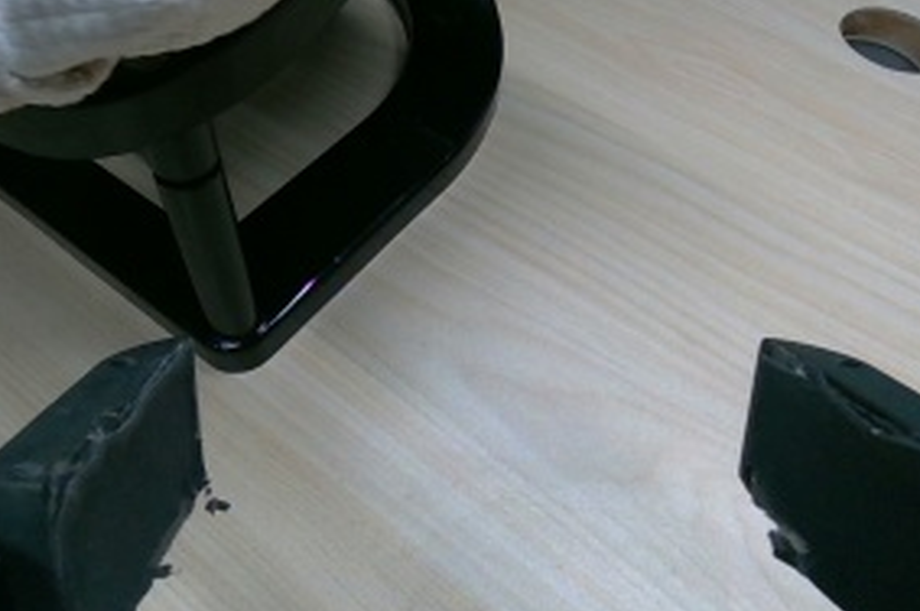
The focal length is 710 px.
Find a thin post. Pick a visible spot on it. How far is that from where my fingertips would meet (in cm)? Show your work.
Where the fingertips would meet: at (467, 372), depth ≈ 11.2 cm
Thin post: at (209, 251), depth ≈ 18.4 cm
Ahead = object depth - fingertip depth = 18.4 - 11.2 = 7.2 cm
Right of the fingertips ≈ -6.1 cm
Down from the fingertips ≈ -2.7 cm
Total distance = sqrt(ahead^2 + right^2 + down^2) = sqrt(7.2^2 + (-6.1)^2 + (-2.7)^2) = 9.8 cm
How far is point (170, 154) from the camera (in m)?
0.15
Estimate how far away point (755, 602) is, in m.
0.19
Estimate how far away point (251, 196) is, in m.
0.26
